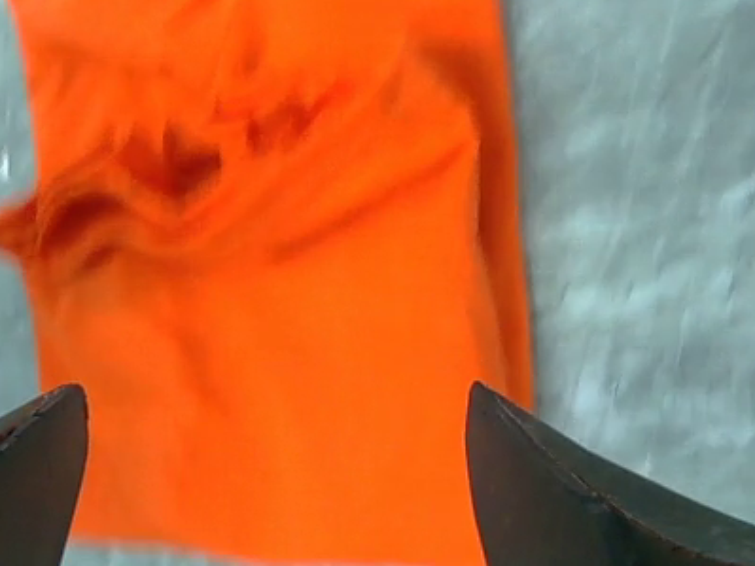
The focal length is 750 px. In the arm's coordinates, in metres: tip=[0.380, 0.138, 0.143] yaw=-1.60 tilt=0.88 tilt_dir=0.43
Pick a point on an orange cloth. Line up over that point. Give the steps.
Orange cloth: at (273, 286)
Where the gripper would land: (435, 340)
Error right in the image ≈ -0.061 m
Error up in the image ≈ 0.015 m
Image right, in the arm's axes = (cos(yaw), sin(yaw)) = (cos(-1.60), sin(-1.60)) = (-0.029, -1.000)
Image up, in the arm's axes = (-sin(yaw), cos(yaw)) = (1.000, -0.029)
Move = error right * image right + error up * image up = -0.061 * (-0.029, -1.000) + 0.015 * (1.000, -0.029) = (0.017, 0.061) m
Goal = tip + move = (0.380, 0.138) + (0.017, 0.061) = (0.397, 0.199) m
Distance to move = sqrt(0.017^2 + 0.061^2) = 0.063 m
Lined up to begin with (within 0.02 m)? 0.063 >= 0.02, so no
